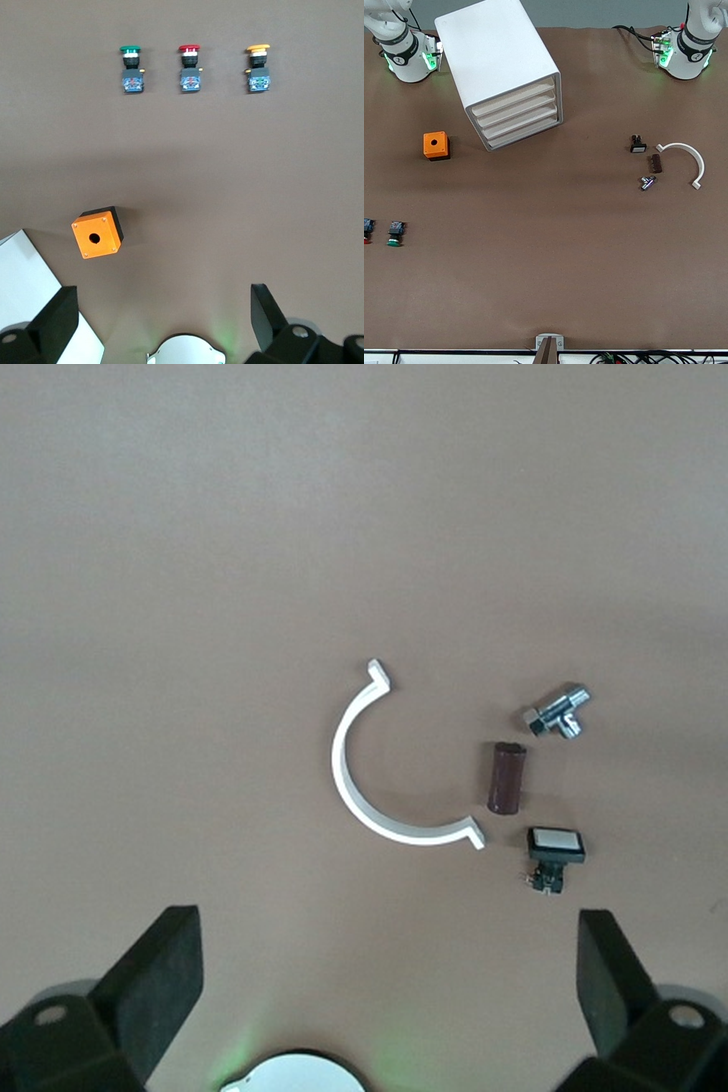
1. How far is the white clip at pixel column 361, row 805 in front of your fingers, counting only the gripper's forward direction (centimeters)? A rough figure will do.
43 cm
2. Tell me the sideways distance I'd have to cover to line up with the white clip at pixel column 361, row 805. Measure in centimeters. A rough figure will do.
5 cm left
